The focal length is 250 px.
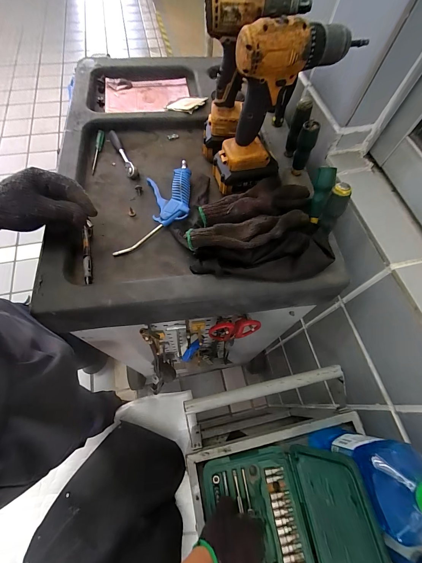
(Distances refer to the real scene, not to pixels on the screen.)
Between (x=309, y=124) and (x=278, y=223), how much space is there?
0.603 ft

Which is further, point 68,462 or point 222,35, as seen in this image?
point 68,462

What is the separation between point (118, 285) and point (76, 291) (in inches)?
2.30

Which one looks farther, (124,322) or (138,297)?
(124,322)

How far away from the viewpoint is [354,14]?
639mm

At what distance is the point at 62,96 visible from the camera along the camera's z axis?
203.1 cm

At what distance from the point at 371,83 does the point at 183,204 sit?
1.155 ft

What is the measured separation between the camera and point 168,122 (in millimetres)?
558

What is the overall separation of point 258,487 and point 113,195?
24.71 inches

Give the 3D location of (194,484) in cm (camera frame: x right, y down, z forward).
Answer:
(-3.2, 37.9, 46.9)

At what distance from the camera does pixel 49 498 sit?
1.025 m

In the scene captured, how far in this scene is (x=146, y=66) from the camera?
25.13 inches

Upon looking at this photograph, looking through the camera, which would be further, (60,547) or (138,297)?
(60,547)

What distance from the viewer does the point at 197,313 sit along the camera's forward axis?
40.6cm

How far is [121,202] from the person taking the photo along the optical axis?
0.473 m

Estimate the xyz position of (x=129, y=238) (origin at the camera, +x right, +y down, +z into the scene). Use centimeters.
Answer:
(-14.3, -7.5, 43.9)

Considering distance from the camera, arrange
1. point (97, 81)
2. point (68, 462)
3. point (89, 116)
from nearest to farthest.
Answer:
point (89, 116)
point (97, 81)
point (68, 462)

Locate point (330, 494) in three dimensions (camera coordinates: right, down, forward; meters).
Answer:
(0.196, 0.351, 0.412)

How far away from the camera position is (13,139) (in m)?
1.951

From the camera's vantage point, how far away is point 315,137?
1.368 feet

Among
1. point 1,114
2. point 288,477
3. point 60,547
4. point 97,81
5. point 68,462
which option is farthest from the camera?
point 1,114

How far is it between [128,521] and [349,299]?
40.93 inches

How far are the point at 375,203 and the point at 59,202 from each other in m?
0.530
